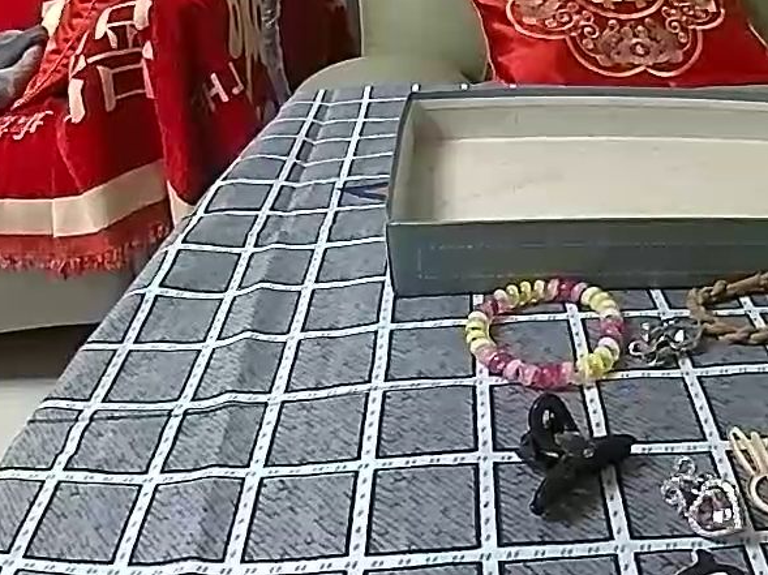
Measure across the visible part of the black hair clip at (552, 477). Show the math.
Physical size ~ 3.0 cm
Edge pixels: (533, 513), (579, 430)
Apparent size = sqrt((579 - 533)**2 + (513 - 430)**2) = 95 px
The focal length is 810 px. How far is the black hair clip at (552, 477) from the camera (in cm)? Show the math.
Depth = focal length * physical size / apparent size = 810 * 3.0 / 95 = 25.6 cm
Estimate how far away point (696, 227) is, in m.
0.331
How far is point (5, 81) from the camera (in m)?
1.008
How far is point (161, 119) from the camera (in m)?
0.899
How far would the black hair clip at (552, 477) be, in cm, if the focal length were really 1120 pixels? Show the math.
Depth = focal length * physical size / apparent size = 1120 * 3.0 / 95 = 35.4 cm
